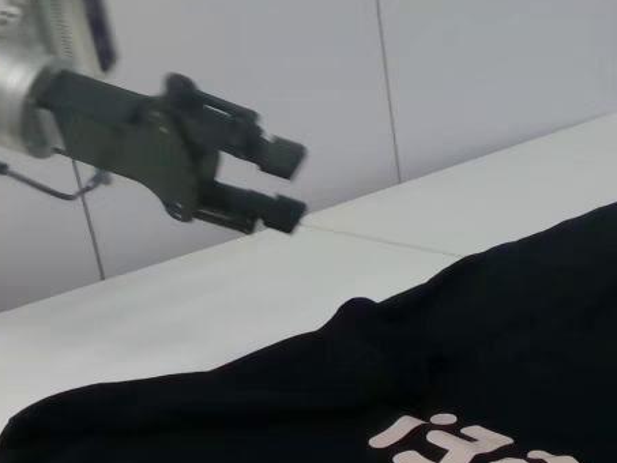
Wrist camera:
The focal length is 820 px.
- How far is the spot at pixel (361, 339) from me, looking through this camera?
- Looks like 54.2 centimetres.
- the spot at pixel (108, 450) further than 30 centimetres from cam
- yep
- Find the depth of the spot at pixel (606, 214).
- Close to 73.8 centimetres.
